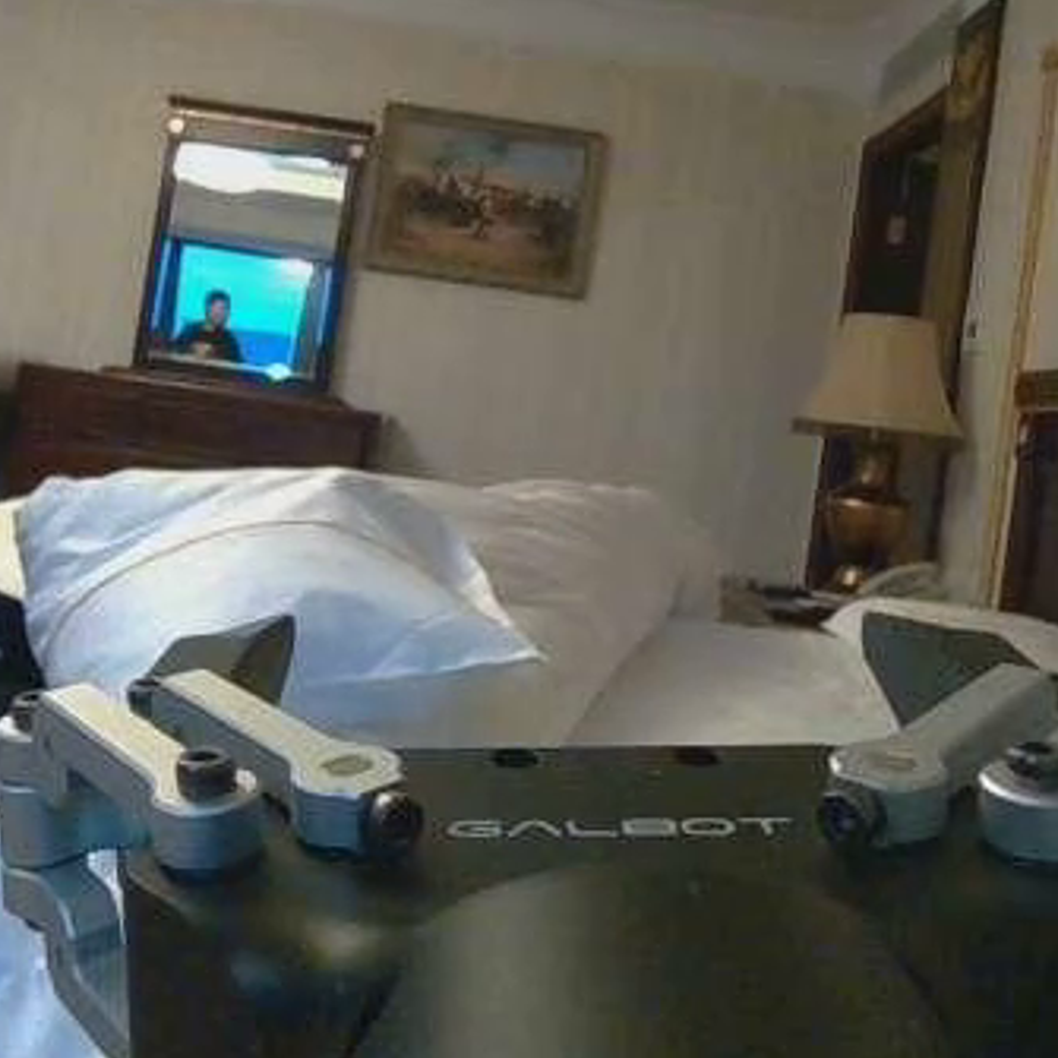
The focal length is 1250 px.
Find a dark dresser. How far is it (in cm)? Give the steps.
Pixel: (83, 418)
Opposite edges: (14, 427), (377, 427)
Size in the image = 377 - 14 = 363 px
Actual size ≈ 113.1 cm
Distance = focal length × actual size / size in the image = 1250 × 113.1 / 363 = 389.5 cm
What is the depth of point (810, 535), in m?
4.37
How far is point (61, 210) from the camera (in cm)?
436.8
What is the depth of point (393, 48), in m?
4.43
